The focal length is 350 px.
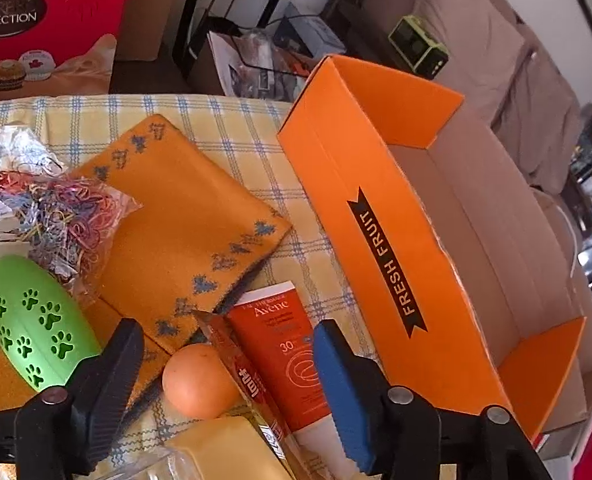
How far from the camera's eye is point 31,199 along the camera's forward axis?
0.144 m

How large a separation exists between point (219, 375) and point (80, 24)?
1.454 ft

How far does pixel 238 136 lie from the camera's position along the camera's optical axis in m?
0.281

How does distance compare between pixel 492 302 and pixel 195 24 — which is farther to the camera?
pixel 195 24

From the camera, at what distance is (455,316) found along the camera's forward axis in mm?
180

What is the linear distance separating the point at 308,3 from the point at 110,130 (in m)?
0.920

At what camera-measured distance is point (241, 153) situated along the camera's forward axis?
10.74 inches

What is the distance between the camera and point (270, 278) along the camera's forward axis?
0.230 meters

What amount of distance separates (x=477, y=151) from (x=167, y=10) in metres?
0.501

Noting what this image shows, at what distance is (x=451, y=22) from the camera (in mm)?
724

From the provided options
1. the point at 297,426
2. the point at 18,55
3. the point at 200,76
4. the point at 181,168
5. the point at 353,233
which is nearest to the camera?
the point at 297,426

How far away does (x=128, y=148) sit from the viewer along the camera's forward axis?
8.03 inches

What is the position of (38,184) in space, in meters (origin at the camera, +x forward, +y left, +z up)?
(0.149, 0.135, 0.030)

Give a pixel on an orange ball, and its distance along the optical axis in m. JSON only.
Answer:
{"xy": [196, 382], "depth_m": 0.146}

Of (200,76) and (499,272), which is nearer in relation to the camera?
(499,272)

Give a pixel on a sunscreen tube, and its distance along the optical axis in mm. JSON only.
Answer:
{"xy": [288, 365], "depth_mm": 183}

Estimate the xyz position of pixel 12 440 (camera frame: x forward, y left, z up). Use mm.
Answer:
(51, 62, -48)

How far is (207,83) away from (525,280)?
1.819ft

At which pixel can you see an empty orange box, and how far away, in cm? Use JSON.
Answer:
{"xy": [414, 233], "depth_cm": 19.7}

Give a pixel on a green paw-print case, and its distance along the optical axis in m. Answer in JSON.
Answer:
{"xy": [33, 328], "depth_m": 0.112}

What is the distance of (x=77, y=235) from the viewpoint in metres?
0.154
